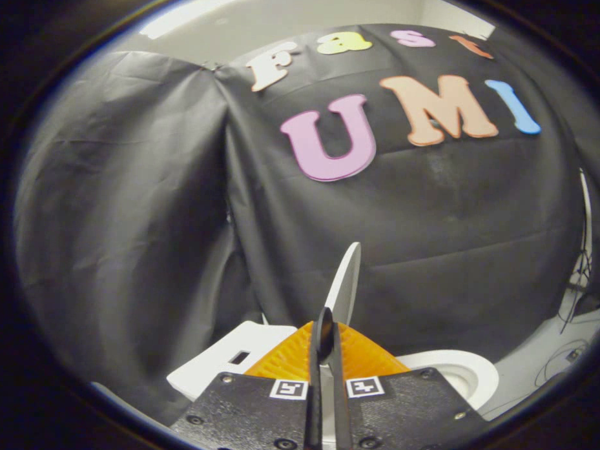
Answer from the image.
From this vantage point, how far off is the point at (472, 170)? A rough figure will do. 41 cm
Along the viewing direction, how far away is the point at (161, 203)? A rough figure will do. 49 cm
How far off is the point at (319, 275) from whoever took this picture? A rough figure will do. 60 cm
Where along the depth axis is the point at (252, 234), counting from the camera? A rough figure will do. 67 cm
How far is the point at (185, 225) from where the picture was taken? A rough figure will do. 54 cm
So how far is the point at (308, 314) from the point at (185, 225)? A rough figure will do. 50 cm
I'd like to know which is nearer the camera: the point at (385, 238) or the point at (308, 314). the point at (385, 238)
